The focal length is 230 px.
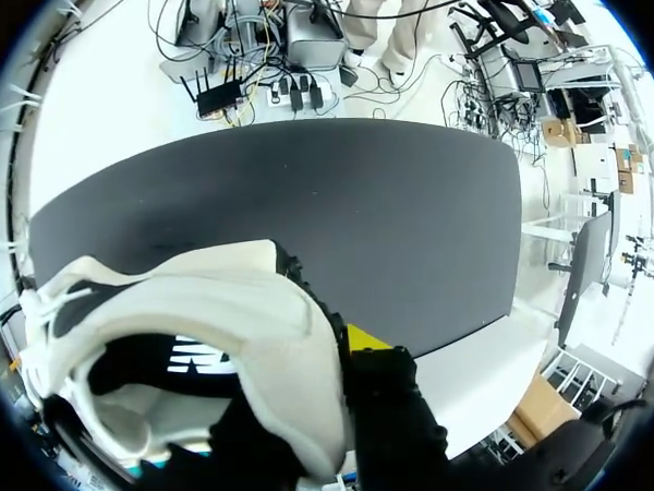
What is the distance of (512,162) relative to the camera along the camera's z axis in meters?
0.342

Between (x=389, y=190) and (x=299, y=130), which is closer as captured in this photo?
(x=299, y=130)

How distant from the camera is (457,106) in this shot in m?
1.071

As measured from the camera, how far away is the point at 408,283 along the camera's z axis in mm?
333

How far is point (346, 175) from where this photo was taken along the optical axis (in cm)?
28.7

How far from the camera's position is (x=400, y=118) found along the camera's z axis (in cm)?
103.1

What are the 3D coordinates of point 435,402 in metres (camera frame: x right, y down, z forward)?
(0.160, 0.231, 0.252)

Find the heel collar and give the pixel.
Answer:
(301, 348)

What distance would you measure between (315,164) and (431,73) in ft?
4.467

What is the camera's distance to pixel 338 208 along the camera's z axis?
29.4 centimetres

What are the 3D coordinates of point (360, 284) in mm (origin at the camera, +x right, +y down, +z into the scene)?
(47, 54, 318)

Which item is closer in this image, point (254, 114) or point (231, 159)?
point (231, 159)

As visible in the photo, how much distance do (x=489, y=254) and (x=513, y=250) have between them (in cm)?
9.5

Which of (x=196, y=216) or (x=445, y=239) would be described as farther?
(x=445, y=239)

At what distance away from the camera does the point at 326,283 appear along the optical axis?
309 mm

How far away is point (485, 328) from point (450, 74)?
1.515 metres

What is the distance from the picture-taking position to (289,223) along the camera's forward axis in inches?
11.24

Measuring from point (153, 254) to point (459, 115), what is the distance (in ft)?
5.186
